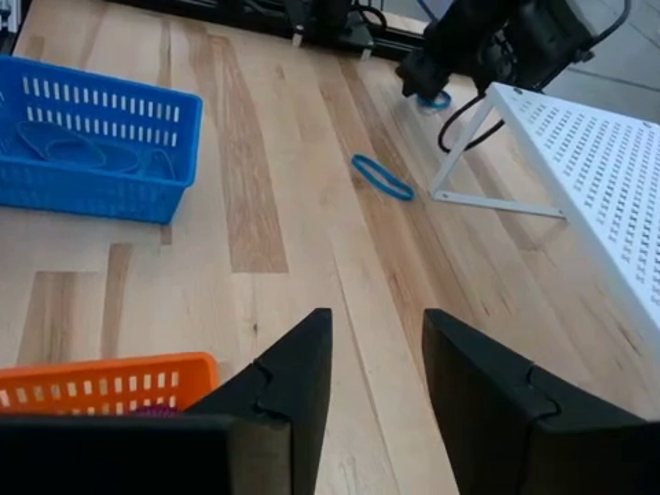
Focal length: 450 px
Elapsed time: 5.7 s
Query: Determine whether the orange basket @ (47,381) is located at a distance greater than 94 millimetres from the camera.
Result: yes
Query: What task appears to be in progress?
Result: The robot appears to be sorting or picking up blue bands.
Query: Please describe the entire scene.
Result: Two dark gripper fingers extend over a light wooden surface. A blue plastic basket containing blue bands and an orange plastic basket are on the left, while a blue band lies loose on the surface. A white perforated stand is on the right, and black equipment with cables is visible at the far edge.
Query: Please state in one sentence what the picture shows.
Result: The picture shows a wooden surface seen from above a gripper, with two plastic baskets, blue bands and a white perforated stand.
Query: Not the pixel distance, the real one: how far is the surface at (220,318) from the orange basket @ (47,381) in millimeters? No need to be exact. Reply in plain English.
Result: Roughly 123 millimetres in a straight line.
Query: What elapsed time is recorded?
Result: 5.7 seconds
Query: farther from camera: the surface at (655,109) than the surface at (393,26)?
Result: yes
